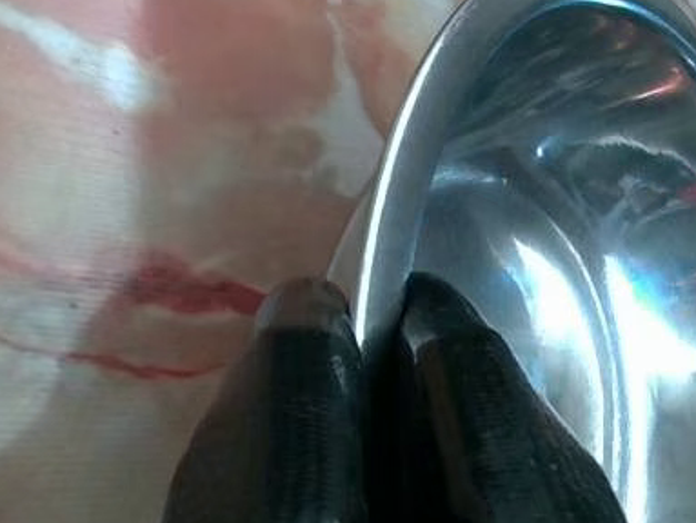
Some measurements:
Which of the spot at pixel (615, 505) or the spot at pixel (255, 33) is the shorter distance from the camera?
spot at pixel (615, 505)
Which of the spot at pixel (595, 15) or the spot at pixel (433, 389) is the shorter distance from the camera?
spot at pixel (433, 389)
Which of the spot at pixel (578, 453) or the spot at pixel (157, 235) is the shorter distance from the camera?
spot at pixel (578, 453)
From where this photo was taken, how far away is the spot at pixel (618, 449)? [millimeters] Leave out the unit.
198
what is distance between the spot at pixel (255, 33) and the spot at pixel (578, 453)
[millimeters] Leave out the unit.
139
